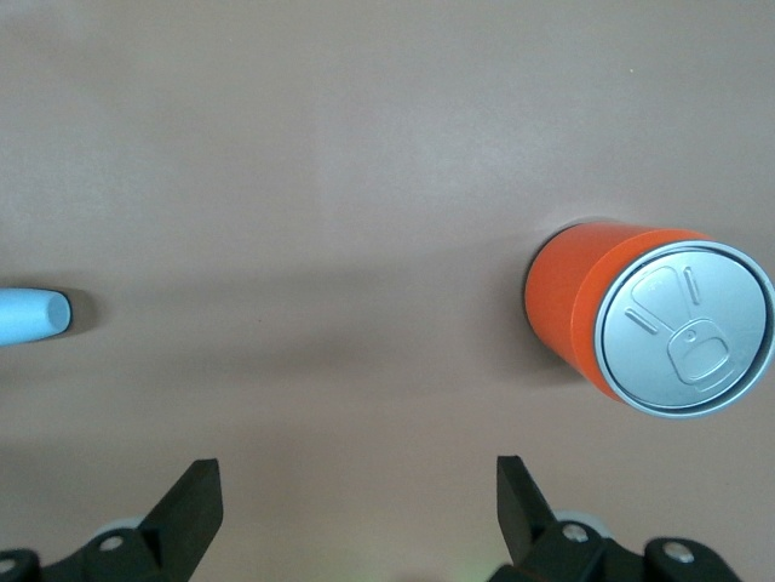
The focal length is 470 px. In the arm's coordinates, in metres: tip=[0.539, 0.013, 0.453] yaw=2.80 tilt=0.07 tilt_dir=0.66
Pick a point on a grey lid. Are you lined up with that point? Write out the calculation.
Grey lid: pixel (684, 320)
Where the gripper would land: (391, 278)
Gap right in the picture: about 0.268 m
Gap up in the picture: about -0.013 m
Picture right, in the arm's axes = (cos(yaw), sin(yaw)) = (cos(2.80), sin(2.80)) = (-0.942, 0.335)
Picture up, in the arm's axes = (-sin(yaw), cos(yaw)) = (-0.335, -0.942)
Move = gap right * picture right + gap up * picture up = 0.268 * (-0.942, 0.335) + (-0.013) * (-0.335, -0.942) = (-0.248, 0.102) m
Target = tip + move = (0.539, 0.013) + (-0.248, 0.102) = (0.291, 0.115) m
Length of the move = sqrt((-0.248)^2 + 0.102^2) = 0.268 m
Lined up (within 0.02 m)? 0.268 >= 0.02, so no
